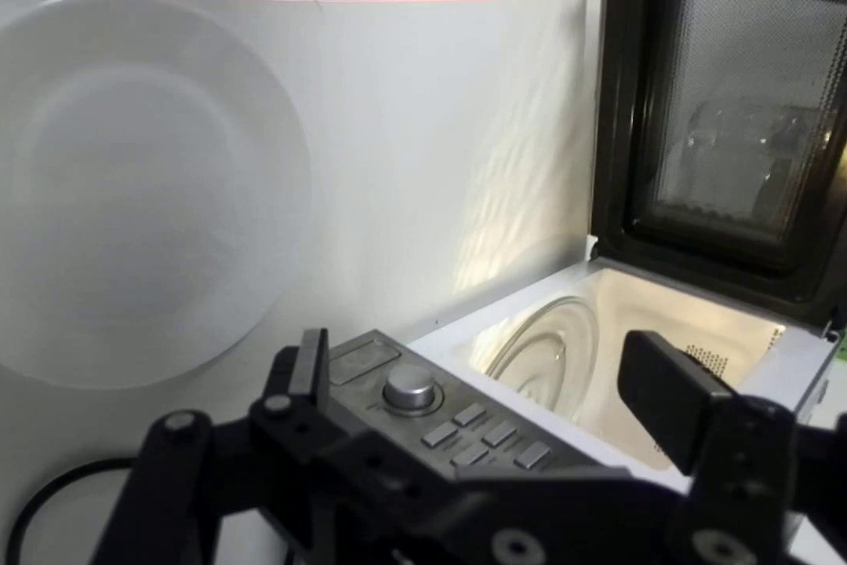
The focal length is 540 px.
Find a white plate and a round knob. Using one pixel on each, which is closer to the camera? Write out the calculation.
White plate: at (108, 197), depth ≈ 26.1 cm
Round knob: at (410, 387), depth ≈ 33.1 cm
Comparison: 26.1 < 33.1
Closer: white plate
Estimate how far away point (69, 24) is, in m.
0.226
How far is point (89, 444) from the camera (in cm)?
29.8
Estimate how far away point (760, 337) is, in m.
0.523
